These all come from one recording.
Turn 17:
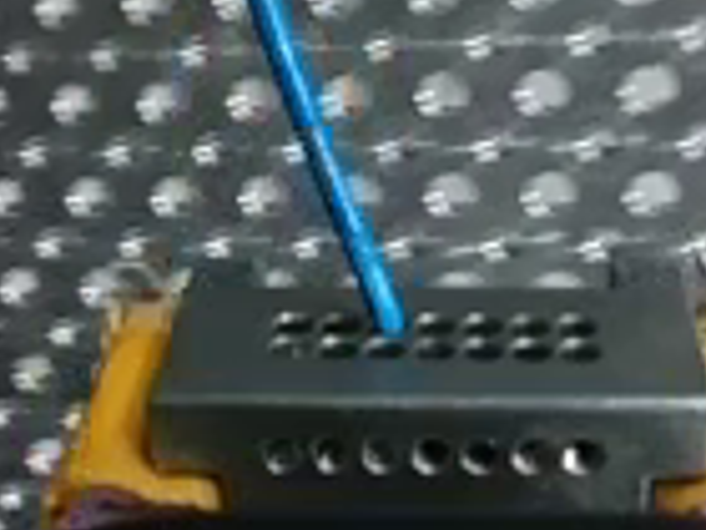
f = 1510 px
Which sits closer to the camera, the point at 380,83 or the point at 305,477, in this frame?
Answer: point at 305,477
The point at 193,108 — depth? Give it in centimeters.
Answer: 31.0
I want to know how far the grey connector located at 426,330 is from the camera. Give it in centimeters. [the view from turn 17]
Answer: 13.2
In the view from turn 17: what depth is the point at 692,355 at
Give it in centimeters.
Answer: 12.7
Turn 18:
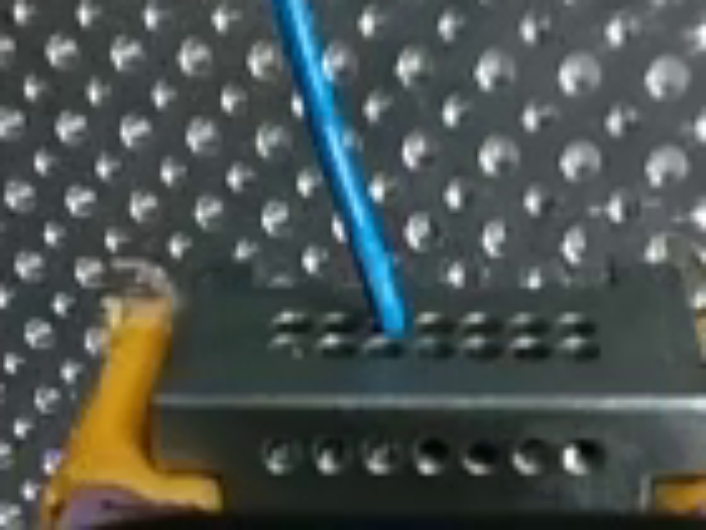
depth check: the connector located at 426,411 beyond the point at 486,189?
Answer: No
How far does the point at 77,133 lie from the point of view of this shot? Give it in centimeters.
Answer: 40.3
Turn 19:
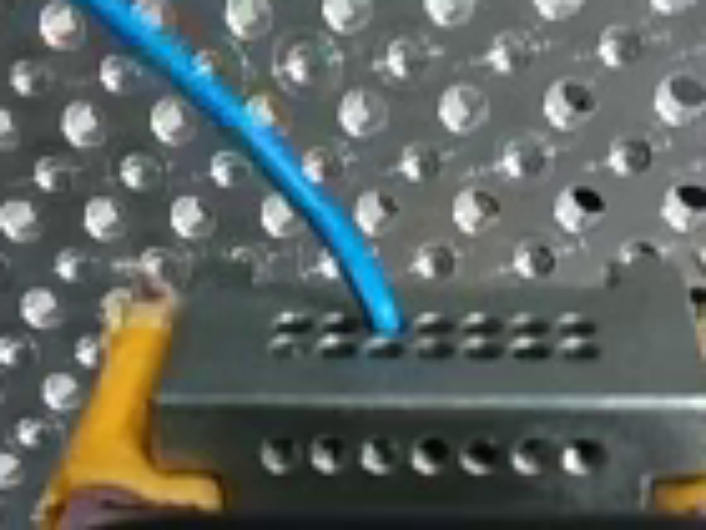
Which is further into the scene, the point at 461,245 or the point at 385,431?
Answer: point at 461,245
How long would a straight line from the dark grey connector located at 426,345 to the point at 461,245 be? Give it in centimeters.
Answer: 16.3
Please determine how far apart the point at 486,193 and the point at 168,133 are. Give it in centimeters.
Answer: 6.5
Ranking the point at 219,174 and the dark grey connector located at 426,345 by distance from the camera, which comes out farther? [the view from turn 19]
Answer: point at 219,174
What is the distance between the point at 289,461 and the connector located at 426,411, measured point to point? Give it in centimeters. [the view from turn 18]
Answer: 1.2
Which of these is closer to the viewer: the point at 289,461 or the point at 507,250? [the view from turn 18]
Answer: point at 289,461
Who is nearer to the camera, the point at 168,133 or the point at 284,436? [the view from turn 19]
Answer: point at 284,436
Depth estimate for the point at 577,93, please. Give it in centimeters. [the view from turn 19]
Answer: 27.0
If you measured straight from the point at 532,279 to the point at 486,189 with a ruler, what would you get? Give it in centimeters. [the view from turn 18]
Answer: 2.4
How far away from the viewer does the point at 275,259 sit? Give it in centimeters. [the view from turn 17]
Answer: 31.3
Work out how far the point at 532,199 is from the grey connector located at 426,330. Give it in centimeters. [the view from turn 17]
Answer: 16.3
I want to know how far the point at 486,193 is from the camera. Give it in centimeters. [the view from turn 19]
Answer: 28.4
